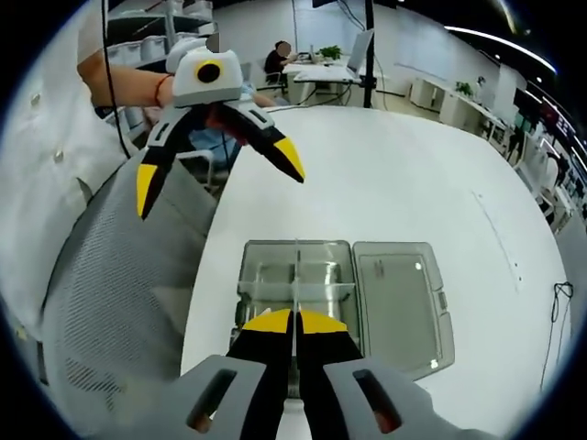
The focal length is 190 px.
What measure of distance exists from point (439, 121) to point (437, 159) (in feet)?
12.88

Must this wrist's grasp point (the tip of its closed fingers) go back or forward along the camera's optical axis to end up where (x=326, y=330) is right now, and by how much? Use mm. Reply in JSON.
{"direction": "back", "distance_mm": 42}

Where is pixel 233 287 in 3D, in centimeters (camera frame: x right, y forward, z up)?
(-7.5, 22.4, -7.9)

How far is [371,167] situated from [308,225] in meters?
0.20

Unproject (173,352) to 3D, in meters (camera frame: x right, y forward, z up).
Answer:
(-0.160, 0.178, -0.172)

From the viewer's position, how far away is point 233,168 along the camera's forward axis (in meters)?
0.38

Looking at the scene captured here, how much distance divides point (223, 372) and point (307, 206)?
10.60 inches

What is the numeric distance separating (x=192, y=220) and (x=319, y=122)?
0.45 m

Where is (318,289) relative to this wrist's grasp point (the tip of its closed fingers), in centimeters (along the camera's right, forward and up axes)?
(2.1, 5.8, -0.3)

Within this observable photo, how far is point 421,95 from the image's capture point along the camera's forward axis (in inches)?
114.24

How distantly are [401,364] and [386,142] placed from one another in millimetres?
487

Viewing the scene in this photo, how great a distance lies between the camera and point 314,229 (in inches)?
10.78

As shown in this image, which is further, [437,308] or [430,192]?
[430,192]

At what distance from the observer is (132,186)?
0.19 meters

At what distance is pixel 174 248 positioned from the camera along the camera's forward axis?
0.24 meters

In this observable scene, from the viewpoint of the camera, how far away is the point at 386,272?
0.20m

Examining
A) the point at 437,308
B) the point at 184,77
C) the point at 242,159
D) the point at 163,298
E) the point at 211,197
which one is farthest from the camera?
the point at 242,159

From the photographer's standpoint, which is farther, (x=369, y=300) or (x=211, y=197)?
(x=211, y=197)

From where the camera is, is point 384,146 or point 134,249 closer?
point 134,249

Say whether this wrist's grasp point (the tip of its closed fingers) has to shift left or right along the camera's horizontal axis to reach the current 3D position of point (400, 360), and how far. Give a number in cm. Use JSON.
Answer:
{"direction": "right", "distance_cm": 10.4}

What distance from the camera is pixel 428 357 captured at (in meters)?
0.13

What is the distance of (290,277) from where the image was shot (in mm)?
229

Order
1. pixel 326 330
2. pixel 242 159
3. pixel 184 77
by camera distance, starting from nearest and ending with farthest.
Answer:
pixel 326 330 → pixel 184 77 → pixel 242 159

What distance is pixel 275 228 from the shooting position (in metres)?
0.28

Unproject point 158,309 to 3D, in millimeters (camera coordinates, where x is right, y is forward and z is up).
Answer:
(-176, 188, -111)

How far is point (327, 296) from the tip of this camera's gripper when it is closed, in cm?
8.2

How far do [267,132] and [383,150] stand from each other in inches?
13.49
